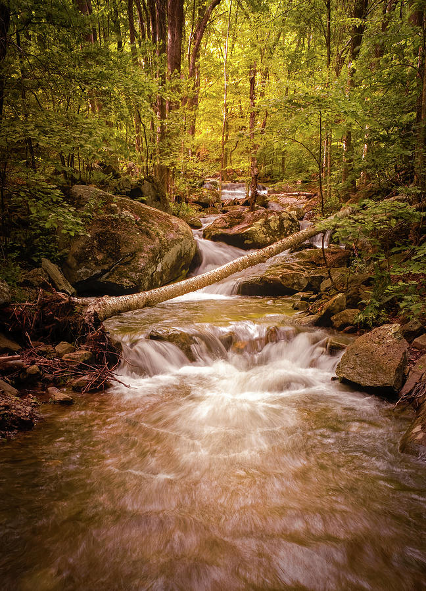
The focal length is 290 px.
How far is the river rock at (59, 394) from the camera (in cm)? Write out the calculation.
Edge pixels: (47, 389), (72, 403)
Real span ≈ 36.6 cm
Apparent span = √((72 − 47)² + (403 − 389)²) = 29 px
Distance from the camera = focal length × real span ÷ apparent span = 290 × 36.6 ÷ 29 = 366.0 cm
